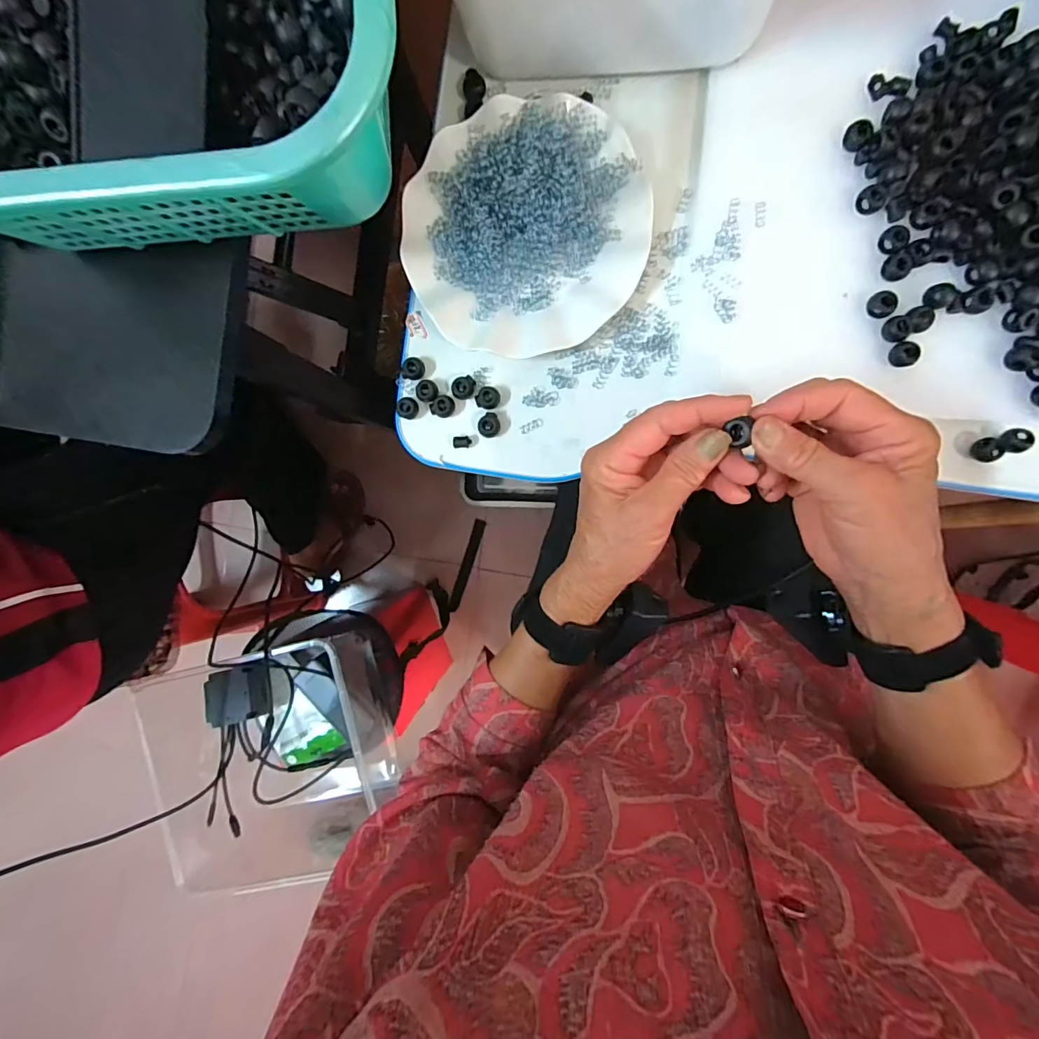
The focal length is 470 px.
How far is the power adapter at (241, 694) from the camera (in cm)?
71.4
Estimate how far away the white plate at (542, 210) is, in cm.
35.2
